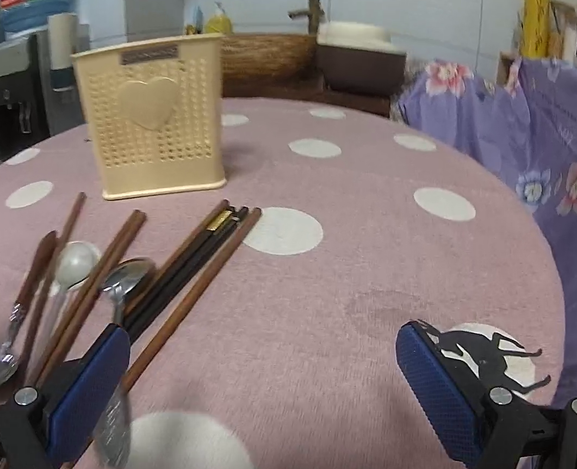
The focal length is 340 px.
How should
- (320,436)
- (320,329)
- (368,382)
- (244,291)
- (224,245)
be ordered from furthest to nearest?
1. (224,245)
2. (244,291)
3. (320,329)
4. (368,382)
5. (320,436)

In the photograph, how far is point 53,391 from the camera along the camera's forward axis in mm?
64

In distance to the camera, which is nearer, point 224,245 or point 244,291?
point 244,291

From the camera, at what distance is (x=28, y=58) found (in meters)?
0.612

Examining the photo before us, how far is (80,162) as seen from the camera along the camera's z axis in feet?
1.301

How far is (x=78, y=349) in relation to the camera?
16.3 centimetres

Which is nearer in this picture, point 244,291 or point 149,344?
point 149,344

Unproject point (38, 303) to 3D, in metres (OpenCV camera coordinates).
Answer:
(-0.177, 0.051, 0.186)

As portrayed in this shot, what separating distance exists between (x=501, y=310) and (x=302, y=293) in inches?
5.84

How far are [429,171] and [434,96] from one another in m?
0.453

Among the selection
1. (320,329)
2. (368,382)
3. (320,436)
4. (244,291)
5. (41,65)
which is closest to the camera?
(320,436)

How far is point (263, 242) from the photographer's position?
10.34 inches

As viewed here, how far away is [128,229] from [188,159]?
9.4 centimetres

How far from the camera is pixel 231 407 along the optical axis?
0.148 m

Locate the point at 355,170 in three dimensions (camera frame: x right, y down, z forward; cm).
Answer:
(8.0, -7.6, 38.6)

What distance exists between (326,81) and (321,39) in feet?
0.381

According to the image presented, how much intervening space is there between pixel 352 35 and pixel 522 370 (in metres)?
0.757

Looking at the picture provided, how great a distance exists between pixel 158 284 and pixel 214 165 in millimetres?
154

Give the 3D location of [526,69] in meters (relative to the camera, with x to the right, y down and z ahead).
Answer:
(0.791, -0.526, 0.783)

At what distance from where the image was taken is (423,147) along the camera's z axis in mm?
479

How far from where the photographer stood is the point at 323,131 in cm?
50.7

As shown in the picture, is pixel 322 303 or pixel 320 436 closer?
pixel 320 436

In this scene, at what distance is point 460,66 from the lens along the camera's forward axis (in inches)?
27.33
